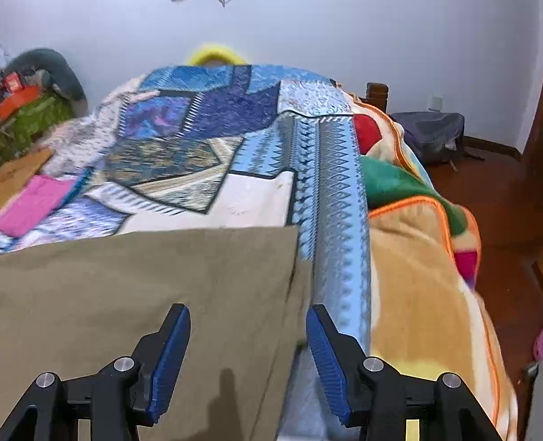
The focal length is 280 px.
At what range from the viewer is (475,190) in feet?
3.825

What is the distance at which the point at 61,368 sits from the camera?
12.7cm

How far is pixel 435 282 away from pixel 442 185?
1.210 metres

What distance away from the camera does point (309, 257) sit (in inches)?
10.11

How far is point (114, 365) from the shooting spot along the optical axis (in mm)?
64

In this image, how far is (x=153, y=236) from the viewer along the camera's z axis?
0.230 metres

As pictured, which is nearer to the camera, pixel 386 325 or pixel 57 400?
pixel 57 400

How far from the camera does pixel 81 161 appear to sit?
1.656ft

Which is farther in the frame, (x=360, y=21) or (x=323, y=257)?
(x=360, y=21)

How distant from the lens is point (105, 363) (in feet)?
0.473

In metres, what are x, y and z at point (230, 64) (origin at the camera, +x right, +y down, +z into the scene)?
(-0.192, -0.817, 1.262)

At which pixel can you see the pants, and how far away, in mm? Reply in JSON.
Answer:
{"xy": [98, 306], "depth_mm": 174}

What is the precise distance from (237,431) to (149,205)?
0.806 ft

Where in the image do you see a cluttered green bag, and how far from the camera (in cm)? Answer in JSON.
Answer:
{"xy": [27, 118], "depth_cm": 97.6}

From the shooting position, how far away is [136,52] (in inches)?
46.44

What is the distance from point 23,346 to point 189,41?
4.877 ft

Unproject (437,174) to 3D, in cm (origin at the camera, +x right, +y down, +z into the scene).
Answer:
(86.1, -25.3, 123.8)

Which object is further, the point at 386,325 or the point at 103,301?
the point at 386,325

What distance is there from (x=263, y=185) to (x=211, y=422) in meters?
0.260

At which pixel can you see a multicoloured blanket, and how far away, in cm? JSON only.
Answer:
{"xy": [425, 261], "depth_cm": 23.8}
